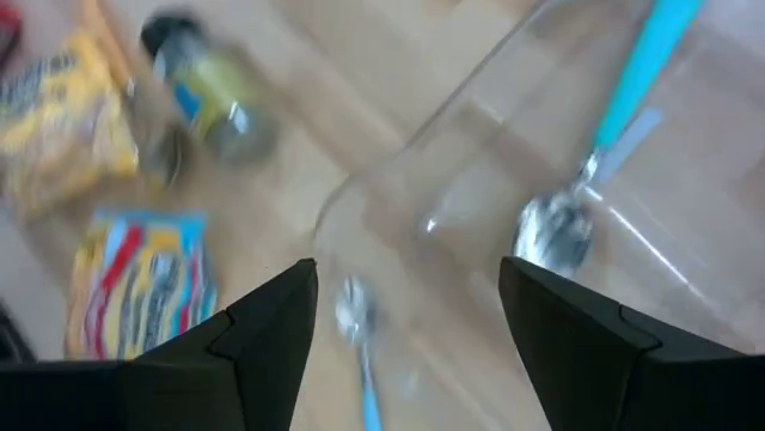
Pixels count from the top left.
hmm, the teal spoon at (x=574, y=205)... left of my hand or right? Answer: right
How far ahead of your fingertips is the teal spoon at (x=574, y=205), counting only the way the gripper faces, in centimetres? Number only. Answer: 10.4
